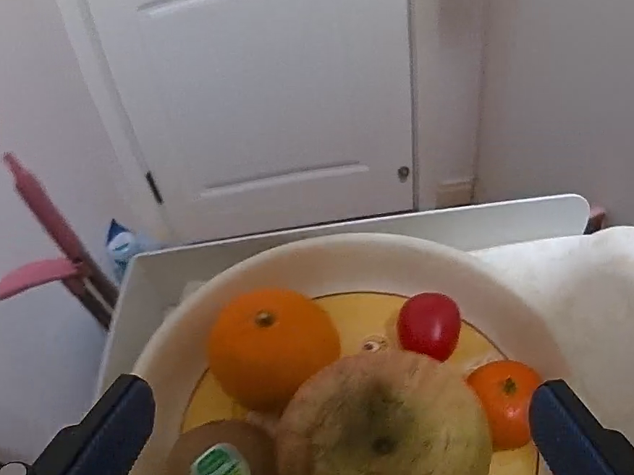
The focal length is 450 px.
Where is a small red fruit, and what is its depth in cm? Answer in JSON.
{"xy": [428, 317], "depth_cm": 19.5}
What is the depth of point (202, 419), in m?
0.189
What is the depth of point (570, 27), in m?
0.611
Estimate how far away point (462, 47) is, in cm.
100.3
